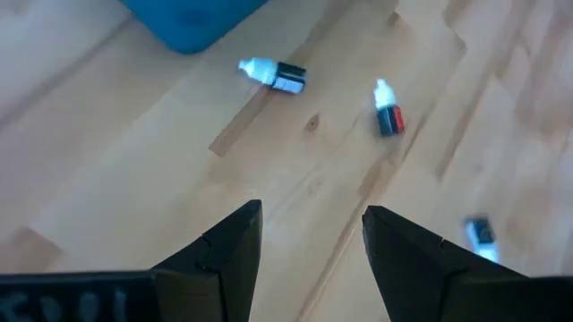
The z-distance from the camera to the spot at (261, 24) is 22.6 centimetres.
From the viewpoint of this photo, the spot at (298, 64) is 23.2 centimetres away.
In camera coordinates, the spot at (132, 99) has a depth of 18.4 centimetres.
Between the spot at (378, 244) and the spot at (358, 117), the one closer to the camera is the spot at (378, 244).
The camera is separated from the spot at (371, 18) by 26.8 centimetres.
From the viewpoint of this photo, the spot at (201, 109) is 19.8 centimetres away.
